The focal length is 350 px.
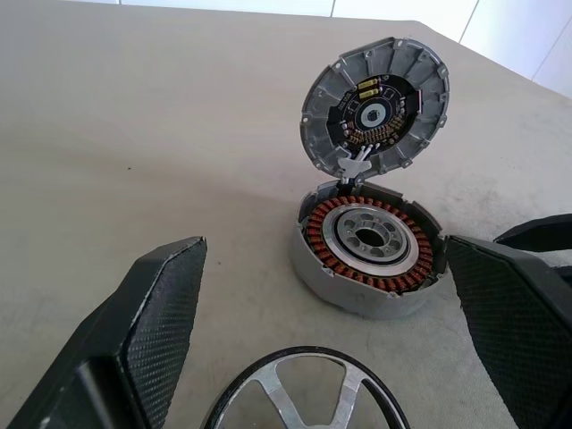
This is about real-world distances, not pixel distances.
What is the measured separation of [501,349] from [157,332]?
0.073 meters

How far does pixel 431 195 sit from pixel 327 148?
12.4 centimetres

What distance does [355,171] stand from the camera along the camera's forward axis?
0.702ft

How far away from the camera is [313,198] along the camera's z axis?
0.215 m

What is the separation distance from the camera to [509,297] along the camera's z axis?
0.073 metres

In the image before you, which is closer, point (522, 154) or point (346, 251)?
point (346, 251)

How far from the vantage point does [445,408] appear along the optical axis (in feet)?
0.533

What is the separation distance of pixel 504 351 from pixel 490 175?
0.289m

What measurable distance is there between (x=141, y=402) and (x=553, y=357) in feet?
0.244

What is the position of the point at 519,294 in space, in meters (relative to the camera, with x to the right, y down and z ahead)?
(0.047, 0.016, 0.070)

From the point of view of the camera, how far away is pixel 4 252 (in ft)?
0.572

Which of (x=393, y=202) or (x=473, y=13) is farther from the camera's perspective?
(x=473, y=13)

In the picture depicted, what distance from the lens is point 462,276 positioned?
0.095 meters

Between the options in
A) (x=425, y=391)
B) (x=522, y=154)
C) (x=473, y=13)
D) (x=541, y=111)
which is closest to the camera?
(x=425, y=391)

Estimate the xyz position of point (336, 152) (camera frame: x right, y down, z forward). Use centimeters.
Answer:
(2.9, -3.7, 20.5)

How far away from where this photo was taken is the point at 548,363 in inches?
2.51

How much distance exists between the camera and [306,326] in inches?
7.09

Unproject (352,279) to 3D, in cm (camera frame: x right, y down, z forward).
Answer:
(3.3, 3.2, 17.7)

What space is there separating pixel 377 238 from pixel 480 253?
12.0 centimetres

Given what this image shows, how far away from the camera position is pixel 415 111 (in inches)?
7.43

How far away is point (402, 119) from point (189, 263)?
0.495ft

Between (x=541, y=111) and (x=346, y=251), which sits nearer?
(x=346, y=251)

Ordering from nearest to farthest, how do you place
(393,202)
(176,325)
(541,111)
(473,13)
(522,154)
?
(176,325) < (393,202) < (522,154) < (541,111) < (473,13)
